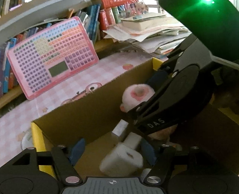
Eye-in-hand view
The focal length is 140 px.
**Question:** How much more depth does pixel (123, 128) have than the cardboard box located at (36, 137)? A rough figure will do. Answer in a sentence.
**Answer:** The range offset of pixel (123, 128) beyond the cardboard box located at (36, 137) is 6 centimetres.

**Question:** What distance is pixel (189, 168) from the camera at? A rough figure will do. Answer in a sentence.
**Answer:** Relative to the camera, pixel (189, 168) sits at a depth of 6 centimetres.

**Question:** Can you tell how far pixel (185, 44) is from the camera? A rough figure will do. Tell me briefly.
**Answer:** The range from the camera to pixel (185, 44) is 15 centimetres.

**Question:** how much behind the plush located at (137, 96) is pixel (39, 32)
A rough figure will do. Answer in a sentence.
**Answer:** Pixel (39, 32) is farther from the camera than the plush located at (137, 96) by 21 centimetres.

**Question:** depth from camera for pixel (125, 59)
A rough figure will do. Tell me briefly.
**Answer:** The camera is separated from pixel (125, 59) by 51 centimetres.

**Question:** Estimate the distance that separates the plush located at (137, 96) and the cardboard box located at (36, 137). A rough figure will do. Answer in a sentence.
**Answer:** In the real scene, the plush located at (137, 96) and the cardboard box located at (36, 137) are separated by 15 centimetres, point to point.

**Question:** Which sits closer to the camera, pixel (126, 116) or pixel (82, 114), in this frame? Answer in a sentence.
**Answer:** Of pixel (126, 116) and pixel (82, 114), the shallower in depth is pixel (82, 114).

